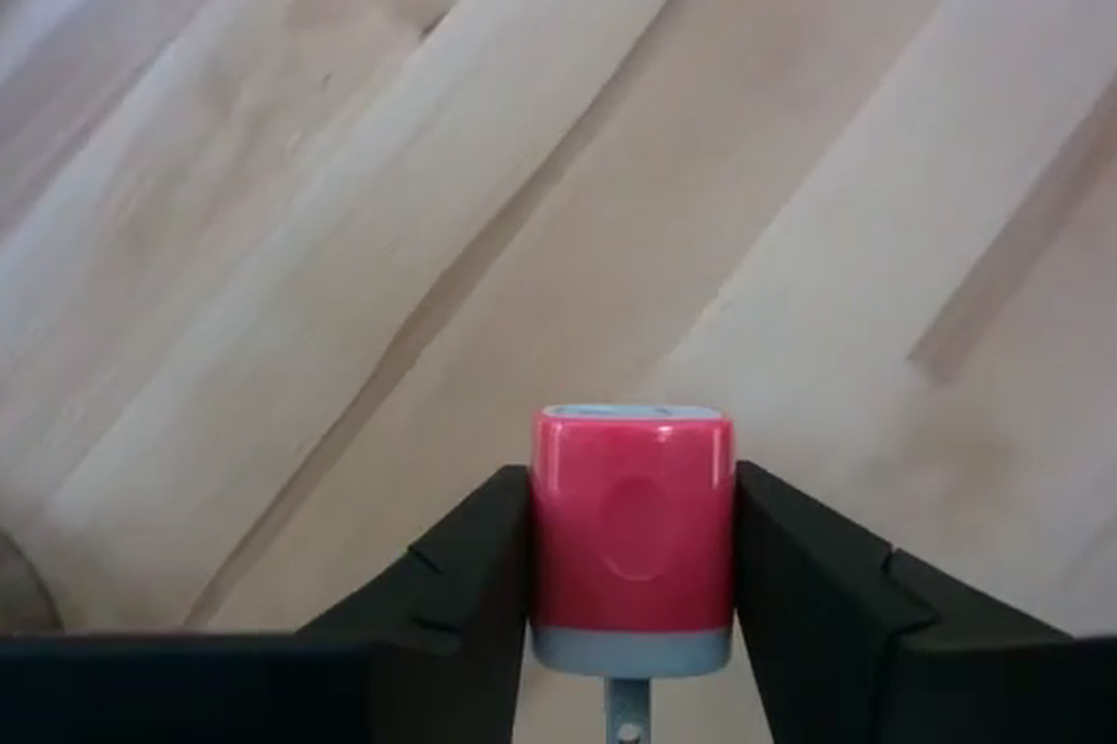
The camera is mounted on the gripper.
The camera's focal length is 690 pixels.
Prompt: How wide is the small red block at column 632, row 537 where the fingers would close on it?
A: 1.0 inches
B: 4.2 inches
C: 2.1 inches
Response: A

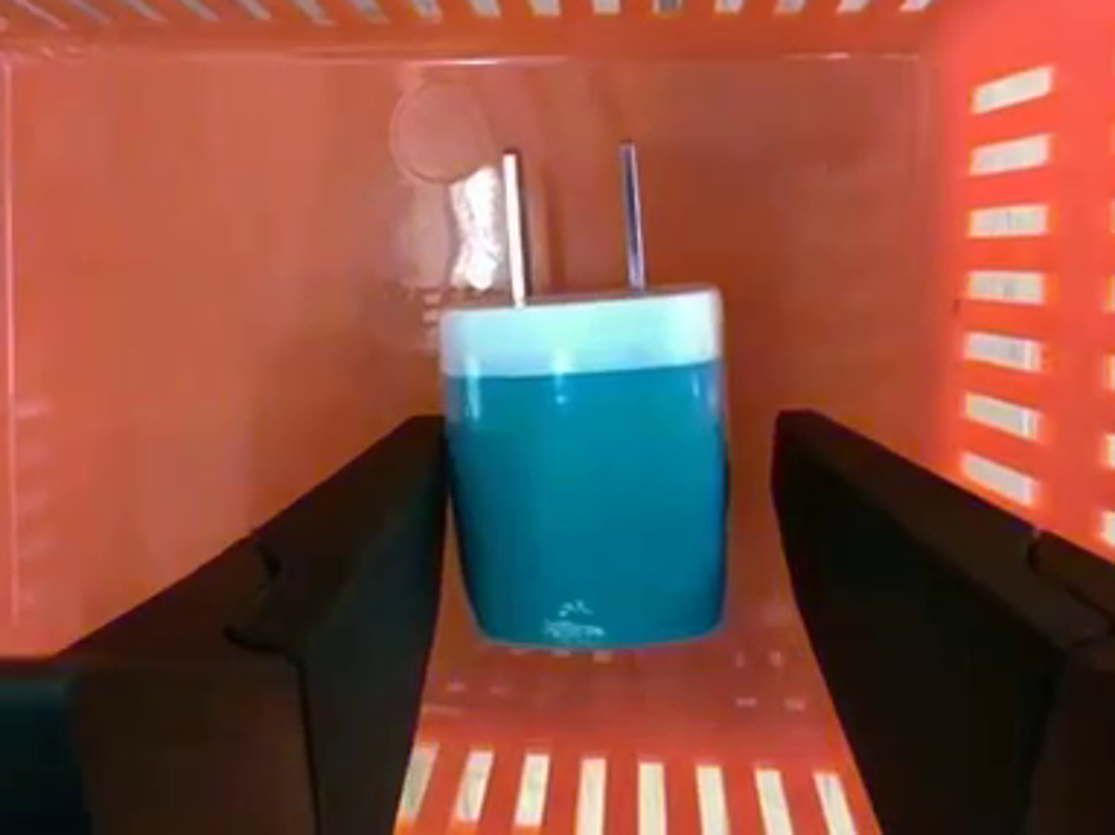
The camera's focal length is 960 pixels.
Prompt: How wide is the teal plug block at column 586, row 464 where the fingers would close on it?
A: 0.6 inches
B: 1.1 inches
Response: B

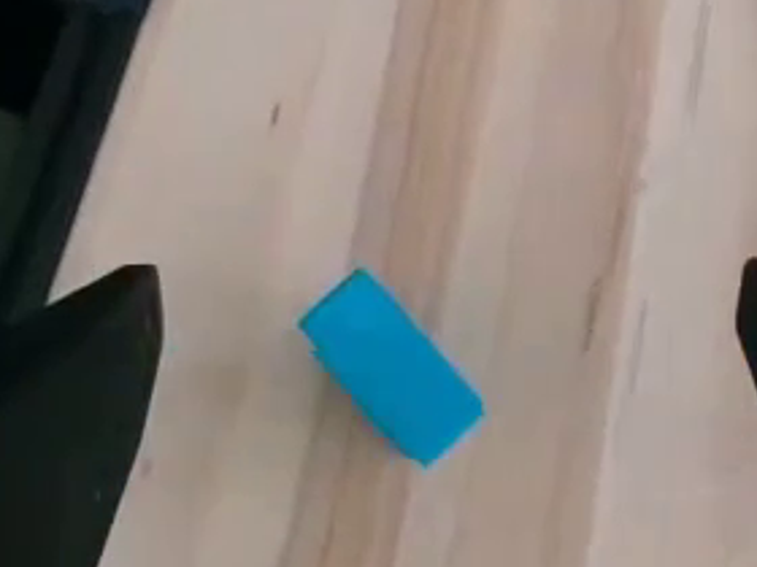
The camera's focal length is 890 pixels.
Prompt: How wide is the small blue block at column 387, row 365 where the fingers would close on it?
Response: 0.7 inches

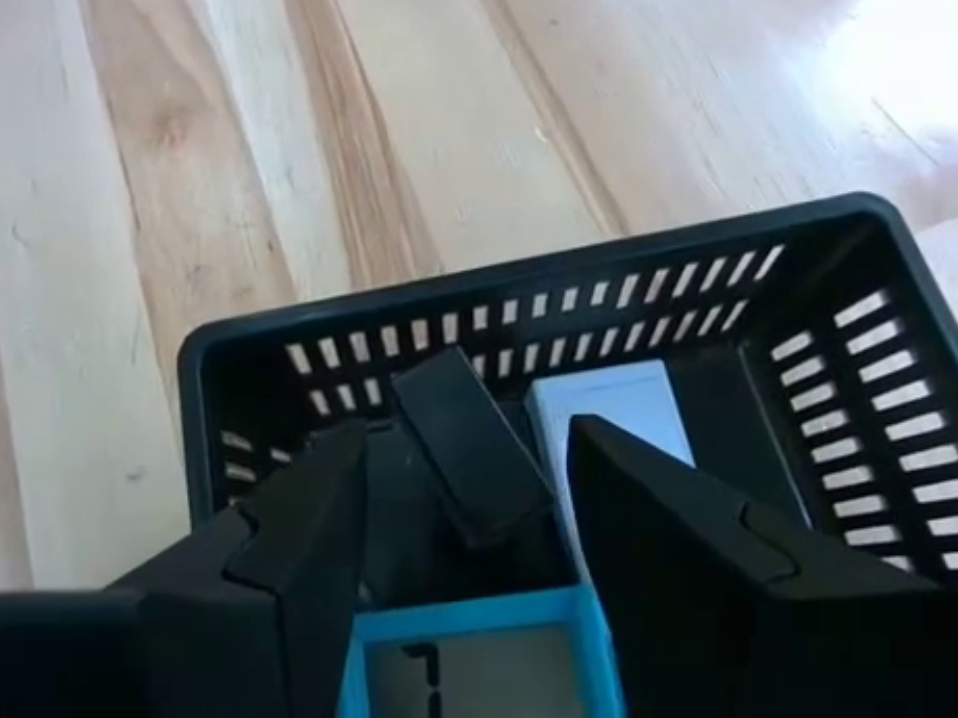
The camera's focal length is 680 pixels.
Prompt: How wide is the flat grey-black rectangle at column 467, row 452 where the fingers would close on it?
Response: 0.6 inches

